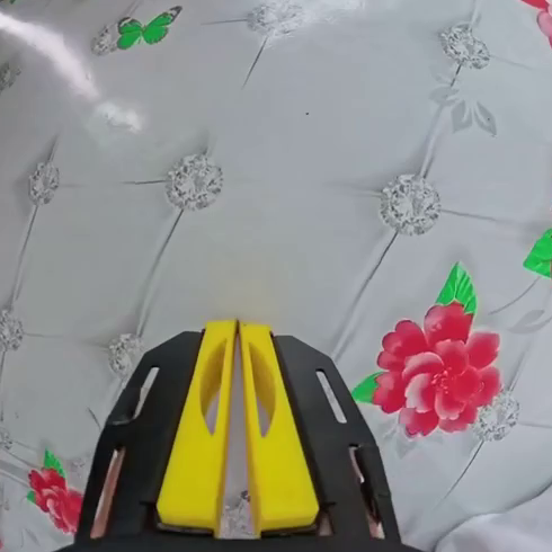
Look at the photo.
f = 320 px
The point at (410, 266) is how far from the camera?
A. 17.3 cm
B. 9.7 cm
A
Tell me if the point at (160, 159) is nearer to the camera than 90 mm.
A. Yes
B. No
B
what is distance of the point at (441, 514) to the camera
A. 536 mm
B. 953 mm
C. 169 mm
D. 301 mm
C
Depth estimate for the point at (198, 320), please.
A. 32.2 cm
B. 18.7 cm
B
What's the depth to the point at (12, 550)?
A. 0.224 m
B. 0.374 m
A
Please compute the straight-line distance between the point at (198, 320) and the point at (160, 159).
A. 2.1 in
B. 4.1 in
B
